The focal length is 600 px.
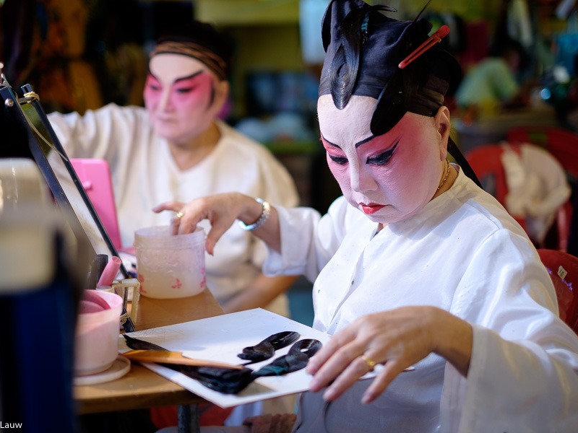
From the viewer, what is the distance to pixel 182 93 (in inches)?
64.7

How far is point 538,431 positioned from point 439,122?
45cm

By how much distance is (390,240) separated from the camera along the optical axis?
38.5 inches

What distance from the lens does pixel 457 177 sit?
97cm

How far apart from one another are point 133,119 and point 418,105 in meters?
1.09

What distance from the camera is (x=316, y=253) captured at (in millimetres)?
1284

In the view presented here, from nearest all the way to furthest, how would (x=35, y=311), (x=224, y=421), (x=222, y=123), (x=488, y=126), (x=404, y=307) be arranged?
(x=35, y=311)
(x=404, y=307)
(x=224, y=421)
(x=222, y=123)
(x=488, y=126)

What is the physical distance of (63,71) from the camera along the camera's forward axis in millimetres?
1899

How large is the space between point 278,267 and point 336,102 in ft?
1.61

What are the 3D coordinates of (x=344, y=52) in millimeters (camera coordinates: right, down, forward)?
(81, -242, 890)

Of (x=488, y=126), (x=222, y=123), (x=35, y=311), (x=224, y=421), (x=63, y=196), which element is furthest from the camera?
(x=488, y=126)

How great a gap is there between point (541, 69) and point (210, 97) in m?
2.41

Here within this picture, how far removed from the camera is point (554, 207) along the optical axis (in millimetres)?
2211

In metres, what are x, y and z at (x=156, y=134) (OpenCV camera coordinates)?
(-0.38, -0.24, 1.73)

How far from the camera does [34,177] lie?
593mm

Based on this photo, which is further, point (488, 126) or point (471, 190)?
point (488, 126)

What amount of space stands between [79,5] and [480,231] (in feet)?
5.42

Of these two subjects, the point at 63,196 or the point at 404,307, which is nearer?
the point at 404,307

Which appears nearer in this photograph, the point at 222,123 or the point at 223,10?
the point at 222,123

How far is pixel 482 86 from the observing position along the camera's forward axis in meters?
3.60

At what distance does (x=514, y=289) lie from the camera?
2.56 feet

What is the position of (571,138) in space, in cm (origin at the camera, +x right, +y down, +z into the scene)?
(112, -31, 241)

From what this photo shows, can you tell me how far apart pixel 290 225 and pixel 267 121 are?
117 inches
